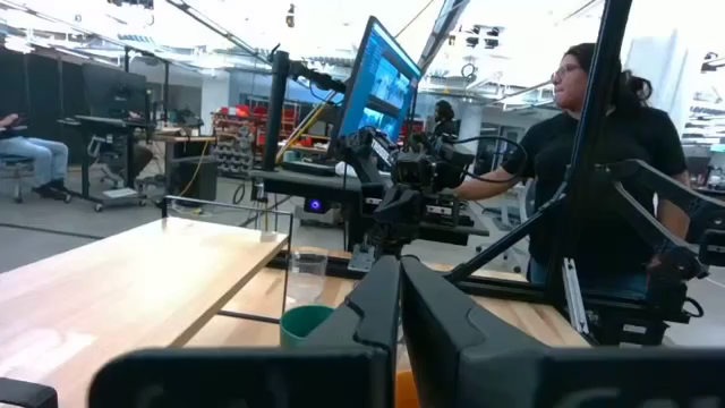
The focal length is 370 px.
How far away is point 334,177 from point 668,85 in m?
3.323

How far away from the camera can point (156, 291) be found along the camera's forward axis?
1.156ft

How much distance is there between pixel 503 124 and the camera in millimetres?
4623

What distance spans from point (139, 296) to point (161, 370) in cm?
36.7

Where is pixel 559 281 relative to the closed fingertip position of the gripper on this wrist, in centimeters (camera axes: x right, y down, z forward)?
(44.8, 15.6, 75.4)

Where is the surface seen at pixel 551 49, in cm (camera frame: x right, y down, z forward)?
(218.5, -186.6, 428.7)

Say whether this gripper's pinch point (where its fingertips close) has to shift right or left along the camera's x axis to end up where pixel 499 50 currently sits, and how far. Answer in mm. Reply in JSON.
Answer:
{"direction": "right", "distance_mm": 1595}

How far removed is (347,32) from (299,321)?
15.672 feet

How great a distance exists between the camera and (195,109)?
191.41 inches

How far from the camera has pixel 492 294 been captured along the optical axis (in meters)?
0.900

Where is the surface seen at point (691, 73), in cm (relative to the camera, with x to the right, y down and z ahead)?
(269.4, -111.3, 300.3)

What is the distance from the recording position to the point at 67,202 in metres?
3.528

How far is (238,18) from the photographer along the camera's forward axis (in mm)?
4618

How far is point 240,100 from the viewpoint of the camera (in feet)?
15.944

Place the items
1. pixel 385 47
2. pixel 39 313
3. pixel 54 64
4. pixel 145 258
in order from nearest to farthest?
pixel 39 313 < pixel 145 258 < pixel 385 47 < pixel 54 64

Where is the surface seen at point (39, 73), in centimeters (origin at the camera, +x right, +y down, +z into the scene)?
(-317.0, -130.7, 352.7)

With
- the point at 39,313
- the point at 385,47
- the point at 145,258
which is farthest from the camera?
the point at 385,47

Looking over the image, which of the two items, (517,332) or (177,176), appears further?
(177,176)

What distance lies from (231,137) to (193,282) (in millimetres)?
4334

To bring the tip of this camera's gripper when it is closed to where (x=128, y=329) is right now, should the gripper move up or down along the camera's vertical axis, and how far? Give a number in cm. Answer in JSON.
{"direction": "down", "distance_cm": 7.9}

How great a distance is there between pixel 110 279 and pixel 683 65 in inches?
160.45

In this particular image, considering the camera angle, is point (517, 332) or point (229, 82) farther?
point (229, 82)

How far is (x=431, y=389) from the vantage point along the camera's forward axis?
7.4cm

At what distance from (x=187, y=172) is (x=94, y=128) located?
3.347 feet

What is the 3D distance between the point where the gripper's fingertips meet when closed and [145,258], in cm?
41.1

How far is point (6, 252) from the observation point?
239.3cm

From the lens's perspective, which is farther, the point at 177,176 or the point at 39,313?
the point at 177,176
